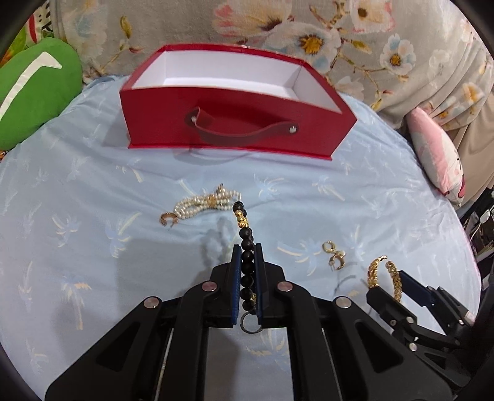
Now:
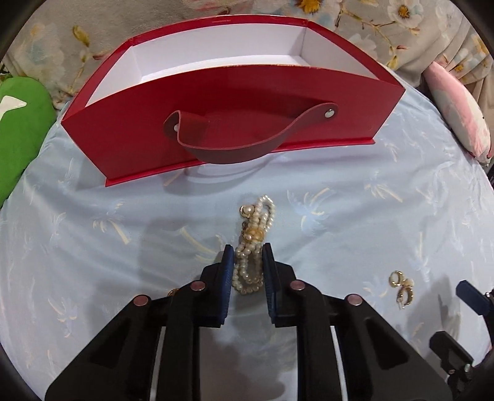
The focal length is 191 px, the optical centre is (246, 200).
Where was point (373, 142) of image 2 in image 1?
[330, 159]
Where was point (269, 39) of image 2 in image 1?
[270, 71]
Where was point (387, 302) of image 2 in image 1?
[320, 260]
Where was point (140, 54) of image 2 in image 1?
[170, 59]
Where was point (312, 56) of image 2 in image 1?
[301, 90]
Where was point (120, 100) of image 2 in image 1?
[166, 90]
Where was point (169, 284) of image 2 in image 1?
[163, 209]
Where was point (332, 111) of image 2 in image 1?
[294, 128]
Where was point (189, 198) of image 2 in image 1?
[189, 164]
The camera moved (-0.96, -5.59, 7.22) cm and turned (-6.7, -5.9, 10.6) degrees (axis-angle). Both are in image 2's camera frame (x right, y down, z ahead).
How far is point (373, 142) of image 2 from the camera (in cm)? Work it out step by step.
Match in image 1: (330, 159)
Lens distortion: too large to triangulate
Depth ~ 19.9 cm
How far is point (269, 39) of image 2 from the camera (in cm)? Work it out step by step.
Match in image 1: (270, 71)
Lens distortion: too large to triangulate
Depth ~ 25.2 cm
